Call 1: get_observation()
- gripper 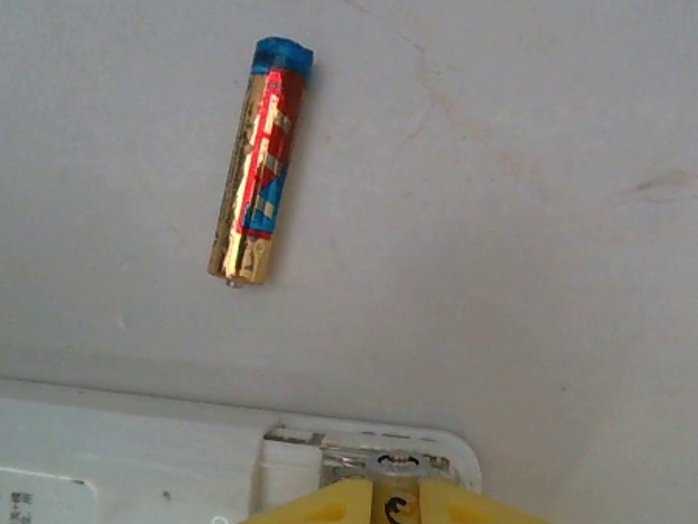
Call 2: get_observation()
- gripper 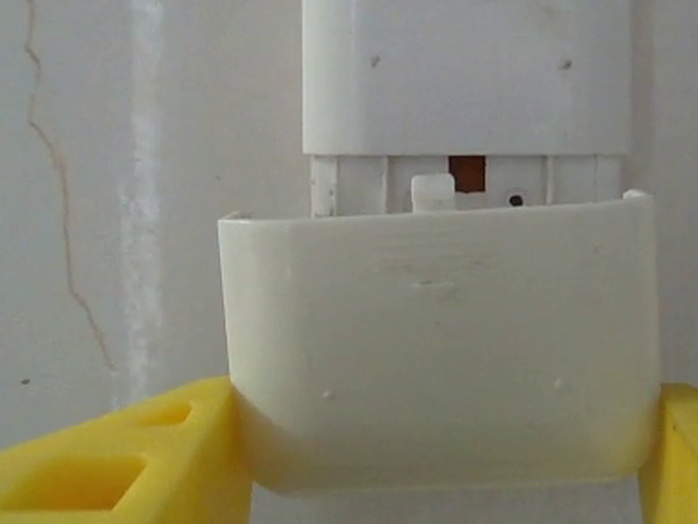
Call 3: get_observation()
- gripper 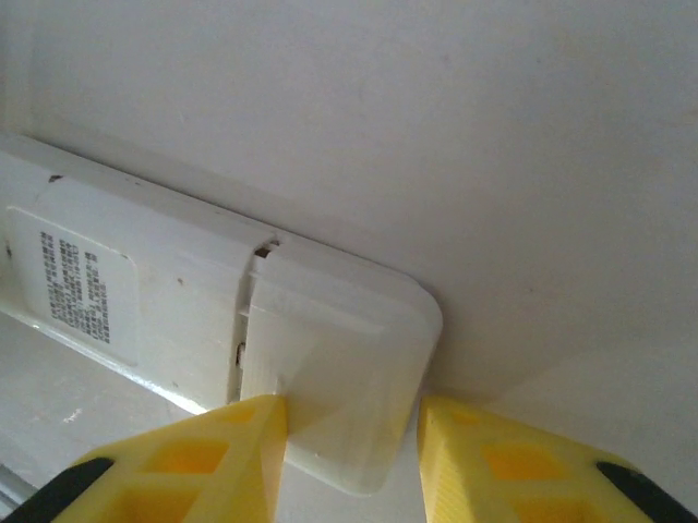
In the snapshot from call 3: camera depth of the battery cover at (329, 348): 8 centimetres.
